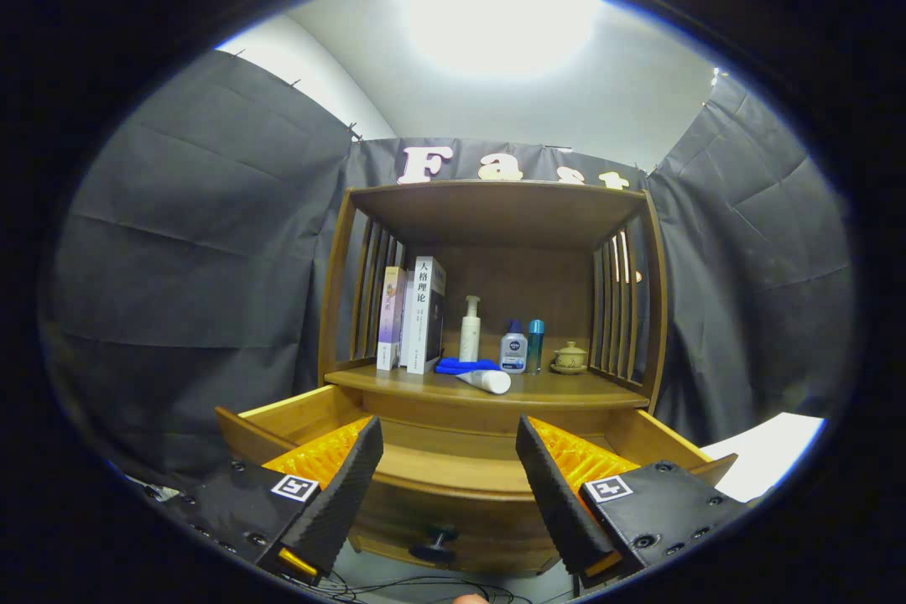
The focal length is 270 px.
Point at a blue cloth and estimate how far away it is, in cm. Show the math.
Pixel: (451, 366)
Edges: (436, 366), (497, 366)
Apparent size = 497 − 436 = 61 px
Physical size ≈ 13.0 cm
Distance from the camera = focal length × physical size / apparent size = 270 × 13.0 / 61 = 57.5 cm
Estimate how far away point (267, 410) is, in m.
0.267
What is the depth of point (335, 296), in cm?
44.4
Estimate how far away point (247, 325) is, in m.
0.743
